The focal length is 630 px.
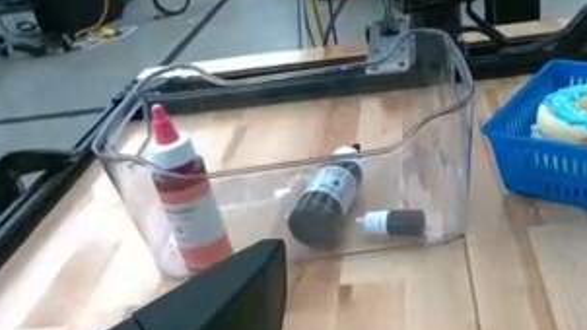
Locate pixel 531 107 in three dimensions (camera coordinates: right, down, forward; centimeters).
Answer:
(19.6, -4.7, 49.5)

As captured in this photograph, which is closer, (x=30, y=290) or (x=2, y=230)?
(x=30, y=290)

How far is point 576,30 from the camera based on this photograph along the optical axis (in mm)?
629

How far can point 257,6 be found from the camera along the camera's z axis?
4387mm

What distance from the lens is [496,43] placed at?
26.96 inches

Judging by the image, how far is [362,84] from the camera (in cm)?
69.0

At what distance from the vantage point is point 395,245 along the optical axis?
439 mm

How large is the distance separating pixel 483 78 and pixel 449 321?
0.37 meters

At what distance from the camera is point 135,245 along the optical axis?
20.34 inches

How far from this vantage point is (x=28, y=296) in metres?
0.49

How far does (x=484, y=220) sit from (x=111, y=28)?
4382 millimetres

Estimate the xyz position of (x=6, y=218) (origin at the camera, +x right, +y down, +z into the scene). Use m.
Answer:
(-0.235, 0.044, 0.567)

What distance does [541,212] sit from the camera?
440 millimetres

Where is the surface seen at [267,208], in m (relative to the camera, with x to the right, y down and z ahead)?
(-0.016, 0.029, 0.430)

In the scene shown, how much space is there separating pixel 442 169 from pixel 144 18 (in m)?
4.51

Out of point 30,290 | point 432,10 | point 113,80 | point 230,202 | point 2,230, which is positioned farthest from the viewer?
point 113,80

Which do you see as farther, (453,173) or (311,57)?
(311,57)

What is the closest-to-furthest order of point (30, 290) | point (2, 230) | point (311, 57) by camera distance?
1. point (30, 290)
2. point (2, 230)
3. point (311, 57)

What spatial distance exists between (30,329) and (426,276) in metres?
0.27

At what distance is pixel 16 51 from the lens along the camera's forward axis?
4.39 metres

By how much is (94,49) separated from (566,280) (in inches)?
163.06

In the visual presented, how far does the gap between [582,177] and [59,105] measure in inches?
130.77
